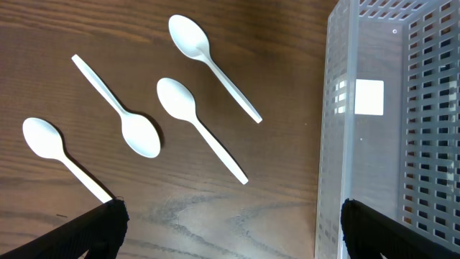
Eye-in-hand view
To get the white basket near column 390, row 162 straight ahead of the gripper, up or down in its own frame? down
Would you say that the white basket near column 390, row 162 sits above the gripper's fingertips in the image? yes
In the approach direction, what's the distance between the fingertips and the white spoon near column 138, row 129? 7.5 inches
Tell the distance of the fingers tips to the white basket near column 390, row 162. 11.3 inches
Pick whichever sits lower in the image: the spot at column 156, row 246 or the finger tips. the spot at column 156, row 246
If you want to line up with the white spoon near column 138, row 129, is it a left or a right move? left
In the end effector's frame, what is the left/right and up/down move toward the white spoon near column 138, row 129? left by 4.6 inches / down by 2.2 inches
